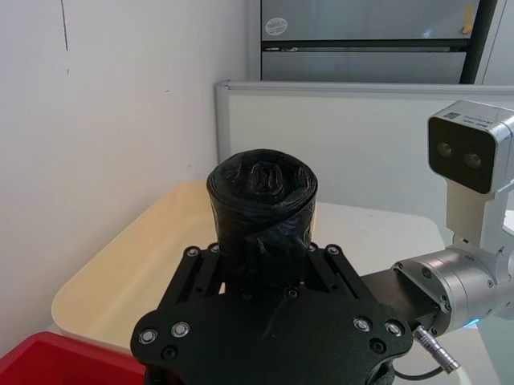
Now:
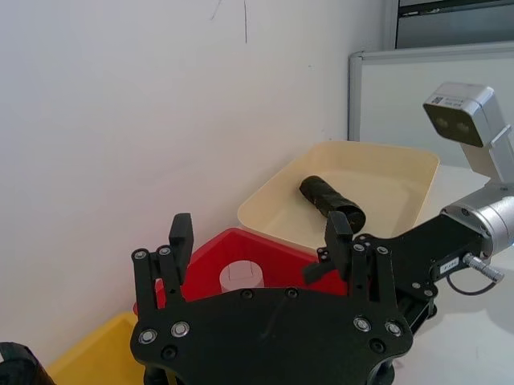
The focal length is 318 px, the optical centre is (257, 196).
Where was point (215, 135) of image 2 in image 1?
[14, 180]
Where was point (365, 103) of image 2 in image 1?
[234, 136]
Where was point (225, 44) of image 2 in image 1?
[24, 44]
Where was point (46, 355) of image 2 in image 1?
out of view
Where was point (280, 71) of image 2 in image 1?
[126, 94]
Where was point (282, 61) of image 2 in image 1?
[128, 81]
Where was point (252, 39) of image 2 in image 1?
[77, 46]
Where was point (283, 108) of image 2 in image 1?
[134, 141]
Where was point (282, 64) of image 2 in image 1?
[128, 85]
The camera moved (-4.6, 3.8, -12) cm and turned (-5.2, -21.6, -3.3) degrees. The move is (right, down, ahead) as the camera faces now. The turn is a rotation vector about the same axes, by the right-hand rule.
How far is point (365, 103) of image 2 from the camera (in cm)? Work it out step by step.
In image 1: (234, 136)
Lens distortion: small
Corrected for the turn = (234, 136) rotated by (5.2, 21.6, 3.3) degrees = (363, 104)
Shift in x = 363 − 365 = -2 px, too small to triangulate
Depth ≈ 84.8 cm
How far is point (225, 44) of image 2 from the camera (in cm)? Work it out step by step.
In image 1: (24, 44)
Lens distortion: small
Corrected for the turn = (24, 44) rotated by (5.2, 21.6, 3.3) degrees = (176, 28)
Shift in x = 176 − 225 = -49 px
Pixels from centre = 176 − 257 = -81 px
Depth = (focal length × move right − pixels from centre × move ahead) ÷ shift = (318 × (-4.6) − (-81) × (-12)) ÷ (-49) = (-1462.8 − 972) ÷ (-49) = -2434.8 ÷ (-49) = 49.7 cm
